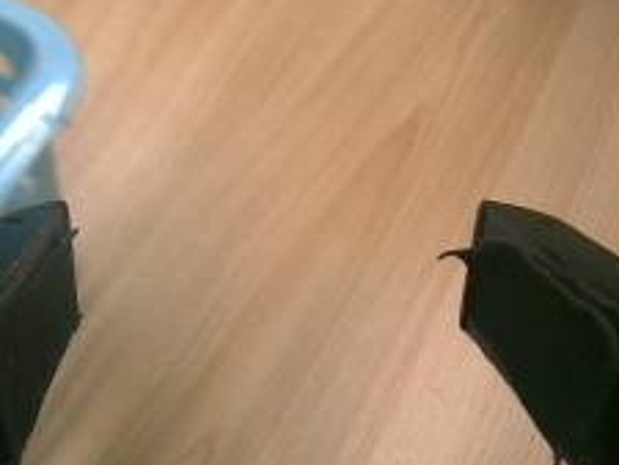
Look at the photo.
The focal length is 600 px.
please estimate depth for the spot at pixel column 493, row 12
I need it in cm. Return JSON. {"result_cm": 28.4}
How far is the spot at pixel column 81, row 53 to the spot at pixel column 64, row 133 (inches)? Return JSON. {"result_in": 1.5}
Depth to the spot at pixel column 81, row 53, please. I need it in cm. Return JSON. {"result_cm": 22.1}
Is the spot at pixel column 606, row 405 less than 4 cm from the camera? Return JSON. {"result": false}
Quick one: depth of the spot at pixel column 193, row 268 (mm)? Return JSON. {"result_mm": 189}
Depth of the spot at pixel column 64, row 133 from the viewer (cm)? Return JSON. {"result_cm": 20.2}
